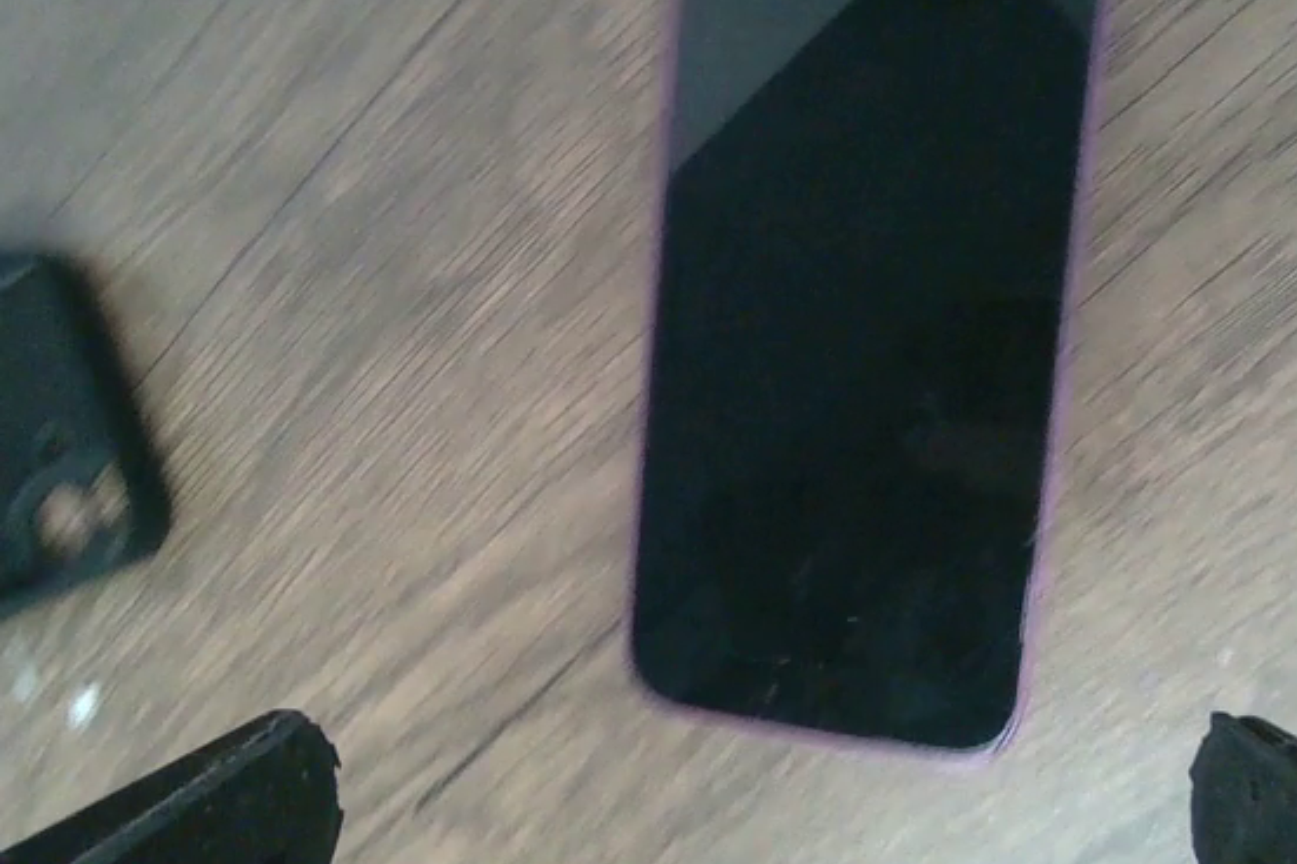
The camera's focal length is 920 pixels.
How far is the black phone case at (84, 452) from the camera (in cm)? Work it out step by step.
Physical size ≈ 6.7 cm
Endpoints: (84, 283), (84, 580)
Apparent size = 580 - 283 = 297 px
Depth = focal length * physical size / apparent size = 920 * 6.7 / 297 = 20.8 cm
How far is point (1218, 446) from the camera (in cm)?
15.1
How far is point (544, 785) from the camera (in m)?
0.191
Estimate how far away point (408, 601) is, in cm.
19.4
